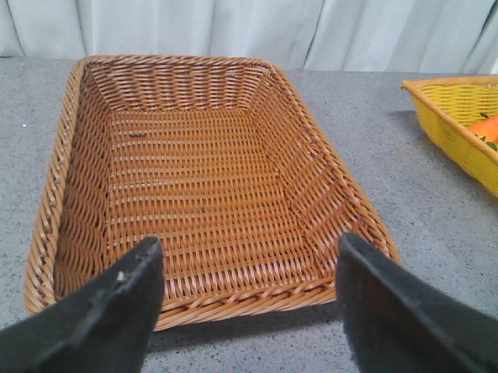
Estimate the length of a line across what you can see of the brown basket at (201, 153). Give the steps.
True size: about 24.2 cm
Edges: (44, 190), (365, 197)
Apparent size = sqrt((365 - 44)^2 + (197 - 190)^2) = 321 px
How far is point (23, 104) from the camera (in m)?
0.452
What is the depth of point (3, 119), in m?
0.426
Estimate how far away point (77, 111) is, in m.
0.360
